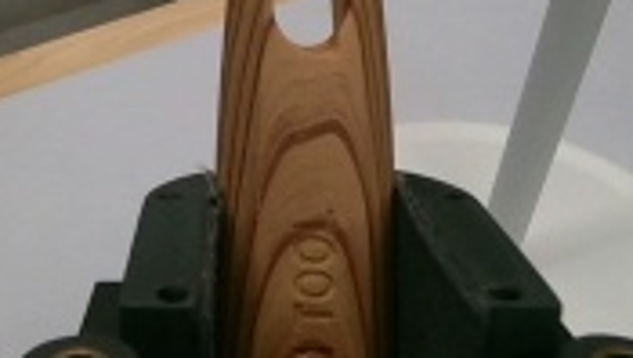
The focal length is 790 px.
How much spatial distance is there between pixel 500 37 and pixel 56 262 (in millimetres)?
338

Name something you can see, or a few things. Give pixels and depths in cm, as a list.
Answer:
- handle [305,124]: 9.7 cm

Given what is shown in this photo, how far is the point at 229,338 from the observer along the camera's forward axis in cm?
9.5

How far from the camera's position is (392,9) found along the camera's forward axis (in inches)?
22.41

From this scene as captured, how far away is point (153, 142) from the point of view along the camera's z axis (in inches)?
16.83

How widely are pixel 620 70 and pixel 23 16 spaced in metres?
1.642

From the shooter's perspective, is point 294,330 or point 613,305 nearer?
point 294,330

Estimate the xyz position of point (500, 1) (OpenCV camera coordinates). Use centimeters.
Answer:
(13.0, -12.7, 58.6)

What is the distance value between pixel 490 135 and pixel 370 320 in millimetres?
362

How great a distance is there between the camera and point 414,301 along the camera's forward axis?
93 millimetres

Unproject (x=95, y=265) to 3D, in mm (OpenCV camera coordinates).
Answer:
(-102, 40, 351)

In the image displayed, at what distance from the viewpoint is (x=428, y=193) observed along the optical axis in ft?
0.337

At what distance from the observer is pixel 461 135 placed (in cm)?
44.2

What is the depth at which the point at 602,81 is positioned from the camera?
1.681 ft

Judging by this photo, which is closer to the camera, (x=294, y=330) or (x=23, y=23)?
(x=294, y=330)

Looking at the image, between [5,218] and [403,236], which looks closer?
[403,236]

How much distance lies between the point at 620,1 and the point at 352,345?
565 mm

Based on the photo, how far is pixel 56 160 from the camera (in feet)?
1.337
